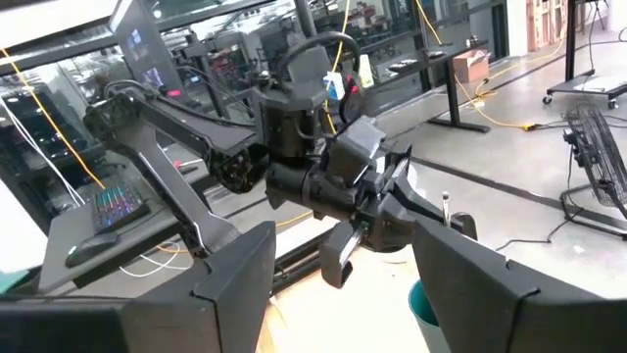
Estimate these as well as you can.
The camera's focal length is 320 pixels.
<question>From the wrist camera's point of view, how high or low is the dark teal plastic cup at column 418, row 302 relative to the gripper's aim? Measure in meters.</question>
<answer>0.218 meters down</answer>
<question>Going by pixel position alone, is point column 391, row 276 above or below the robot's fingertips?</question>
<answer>below</answer>
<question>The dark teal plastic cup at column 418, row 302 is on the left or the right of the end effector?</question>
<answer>right</answer>
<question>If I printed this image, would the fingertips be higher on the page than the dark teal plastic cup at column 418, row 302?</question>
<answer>yes</answer>
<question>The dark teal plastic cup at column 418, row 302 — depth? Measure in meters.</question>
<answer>about 0.377 meters</answer>
